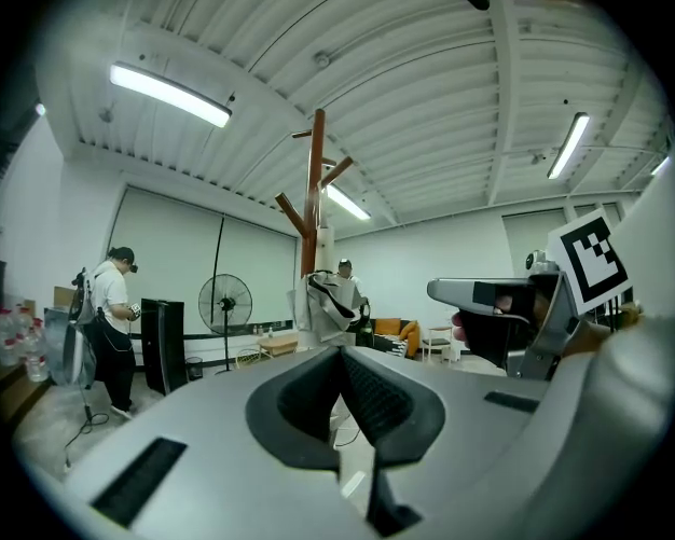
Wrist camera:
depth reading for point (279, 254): 413 centimeters.
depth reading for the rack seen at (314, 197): 36 centimeters.
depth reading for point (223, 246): 302 centimeters.
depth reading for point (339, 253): 496 centimeters.
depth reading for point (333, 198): 254 centimeters.
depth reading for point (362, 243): 453 centimeters.
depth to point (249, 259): 348 centimeters.
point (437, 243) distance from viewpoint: 341 centimeters.
